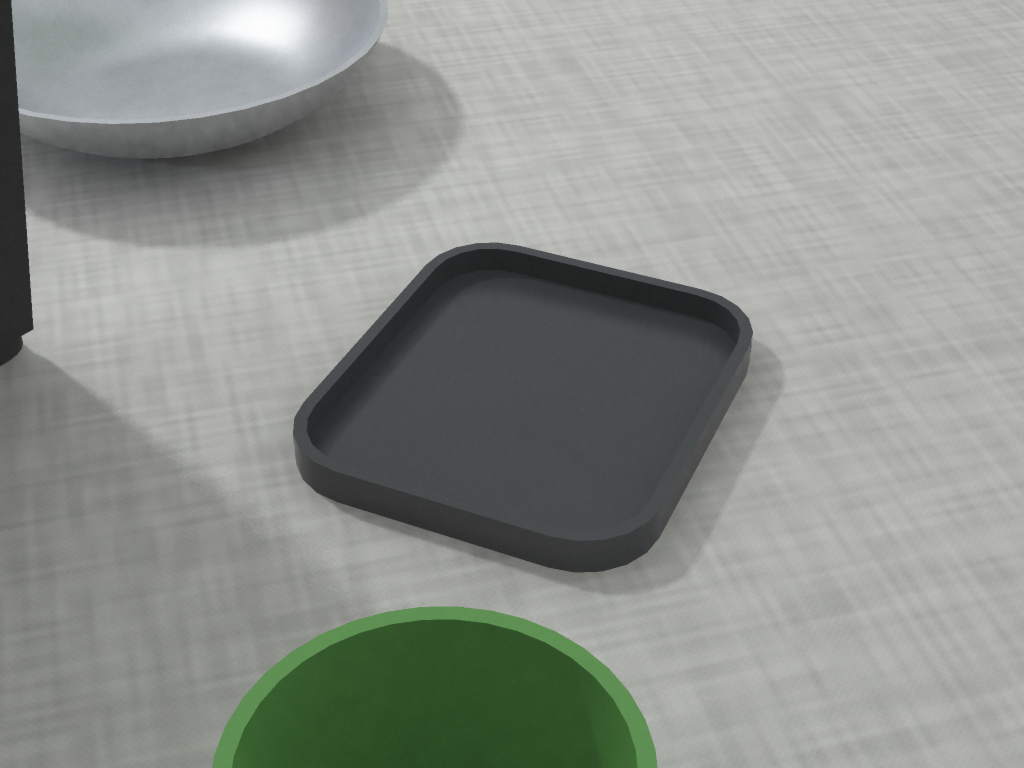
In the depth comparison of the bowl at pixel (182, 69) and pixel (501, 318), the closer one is pixel (501, 318).
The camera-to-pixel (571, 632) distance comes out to 0.388 m.
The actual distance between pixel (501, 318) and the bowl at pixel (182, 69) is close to 0.217 m.
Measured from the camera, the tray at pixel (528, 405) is 0.456 m away.
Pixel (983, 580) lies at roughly 0.403 m from the camera.
